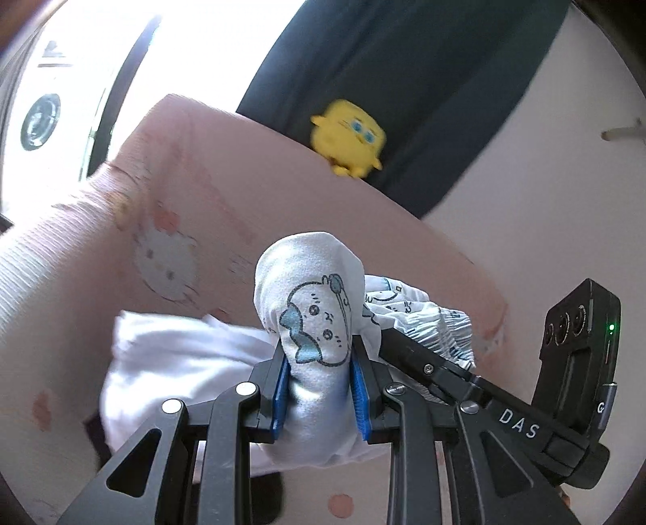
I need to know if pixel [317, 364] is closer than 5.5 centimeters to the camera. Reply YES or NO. NO
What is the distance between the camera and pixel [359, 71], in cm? about 40.3 centimeters
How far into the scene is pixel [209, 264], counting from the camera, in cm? about 42.8 centimeters
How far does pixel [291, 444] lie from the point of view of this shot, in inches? about 3.5 inches
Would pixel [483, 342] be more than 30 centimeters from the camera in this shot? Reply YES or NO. YES
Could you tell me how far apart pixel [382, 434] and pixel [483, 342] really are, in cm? about 89.6 centimeters
